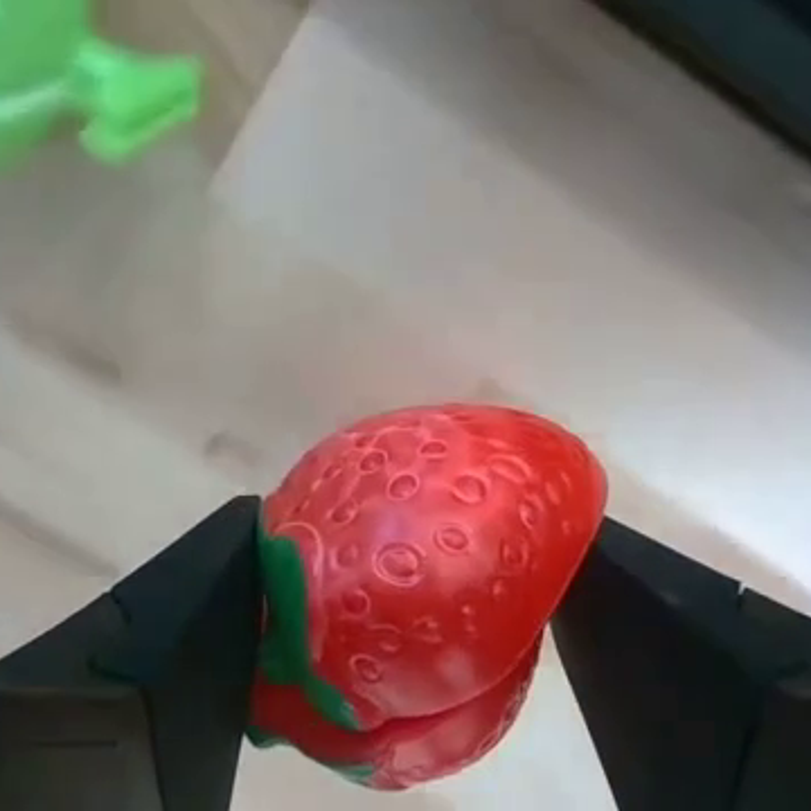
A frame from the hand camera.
Input: Planning a pinch grasp on the red toy strawberry at x=433, y=564: how wide is it? [m]
Output: 0.037m
Input: Give me the range from the camera to the red toy strawberry at x=433, y=564. [m]
Output: 0.080m
